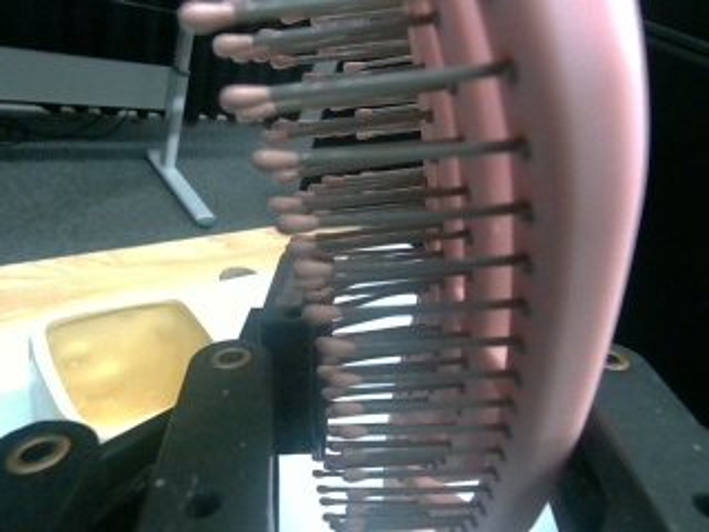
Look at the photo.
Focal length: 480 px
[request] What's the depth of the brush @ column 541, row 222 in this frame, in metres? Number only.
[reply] 0.053
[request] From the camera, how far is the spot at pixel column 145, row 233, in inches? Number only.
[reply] 57.6
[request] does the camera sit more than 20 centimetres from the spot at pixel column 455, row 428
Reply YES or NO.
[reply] NO
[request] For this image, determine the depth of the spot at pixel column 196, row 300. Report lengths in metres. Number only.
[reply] 0.432
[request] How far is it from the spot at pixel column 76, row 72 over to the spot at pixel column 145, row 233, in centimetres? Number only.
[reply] 52.9
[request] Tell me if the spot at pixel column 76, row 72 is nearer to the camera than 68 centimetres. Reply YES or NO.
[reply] NO
